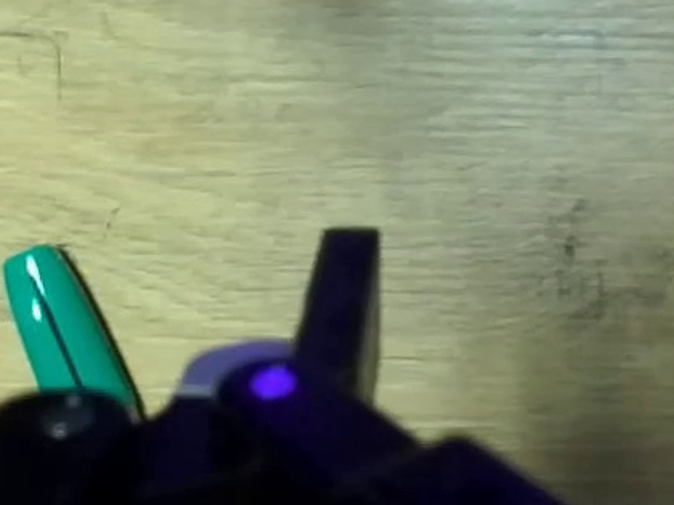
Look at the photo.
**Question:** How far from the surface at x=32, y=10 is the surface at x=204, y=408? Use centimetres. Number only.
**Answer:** 24.1

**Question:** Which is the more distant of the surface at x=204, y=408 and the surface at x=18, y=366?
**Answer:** surface at x=18, y=366

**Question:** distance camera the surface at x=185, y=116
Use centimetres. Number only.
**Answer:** 32.9

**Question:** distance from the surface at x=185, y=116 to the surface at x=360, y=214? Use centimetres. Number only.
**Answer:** 5.6

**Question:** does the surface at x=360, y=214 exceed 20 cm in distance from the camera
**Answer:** Yes.

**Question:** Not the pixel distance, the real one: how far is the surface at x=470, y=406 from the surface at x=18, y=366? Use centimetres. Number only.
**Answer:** 13.4

